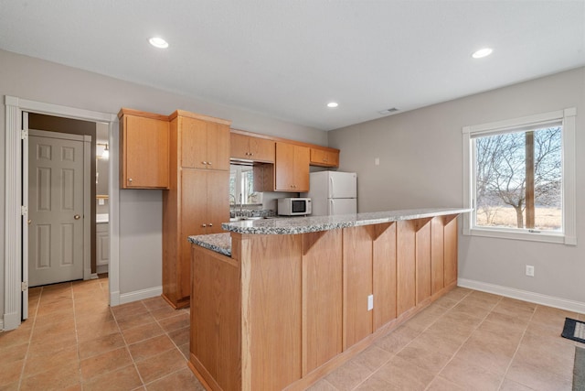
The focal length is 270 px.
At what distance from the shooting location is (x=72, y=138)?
4016mm

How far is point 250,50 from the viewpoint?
2.55 metres

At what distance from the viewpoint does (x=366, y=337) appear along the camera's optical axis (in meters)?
2.21

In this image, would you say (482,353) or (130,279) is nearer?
(482,353)

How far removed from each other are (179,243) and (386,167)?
3.44 meters

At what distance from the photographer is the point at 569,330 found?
8.14 feet

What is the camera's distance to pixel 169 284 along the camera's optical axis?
3229mm

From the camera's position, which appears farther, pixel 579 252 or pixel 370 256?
pixel 579 252

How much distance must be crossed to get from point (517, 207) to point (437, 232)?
1143mm

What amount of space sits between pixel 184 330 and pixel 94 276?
2.67 meters

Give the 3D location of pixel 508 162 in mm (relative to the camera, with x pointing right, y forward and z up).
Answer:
(2790, 3479, 425)

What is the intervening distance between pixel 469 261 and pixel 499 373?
2074 mm

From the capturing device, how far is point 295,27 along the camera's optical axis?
220 cm

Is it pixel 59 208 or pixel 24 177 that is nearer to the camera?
pixel 24 177

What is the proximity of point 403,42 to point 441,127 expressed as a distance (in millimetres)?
1988

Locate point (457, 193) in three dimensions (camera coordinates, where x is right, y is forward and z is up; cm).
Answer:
(230, 376, 3)

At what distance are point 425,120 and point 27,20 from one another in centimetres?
457

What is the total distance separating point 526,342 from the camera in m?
2.28

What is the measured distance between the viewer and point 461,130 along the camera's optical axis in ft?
12.3

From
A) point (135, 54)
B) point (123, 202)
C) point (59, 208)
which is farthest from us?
point (59, 208)

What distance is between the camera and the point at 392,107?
415 cm

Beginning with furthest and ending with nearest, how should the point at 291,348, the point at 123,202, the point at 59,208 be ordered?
the point at 59,208 > the point at 123,202 > the point at 291,348

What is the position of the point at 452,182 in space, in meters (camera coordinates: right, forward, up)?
(2.27, 3.81, 0.18)
